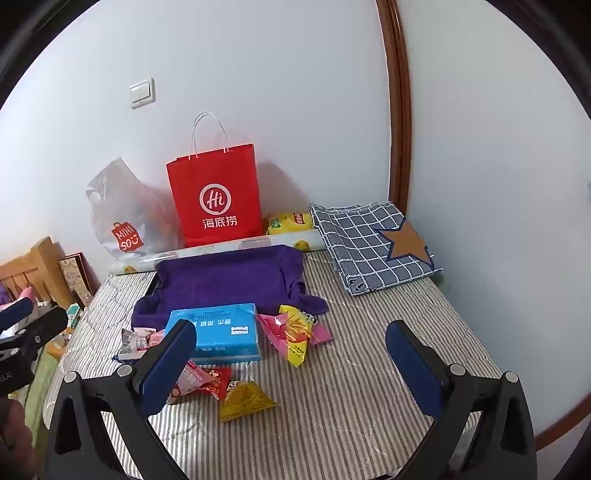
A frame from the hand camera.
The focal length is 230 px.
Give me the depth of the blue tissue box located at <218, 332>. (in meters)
0.311 metres

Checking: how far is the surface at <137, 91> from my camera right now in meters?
0.429 metres

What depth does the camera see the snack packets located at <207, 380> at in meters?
0.259 metres

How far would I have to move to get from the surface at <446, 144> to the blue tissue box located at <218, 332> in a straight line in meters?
0.658 metres

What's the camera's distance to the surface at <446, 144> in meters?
0.431 metres

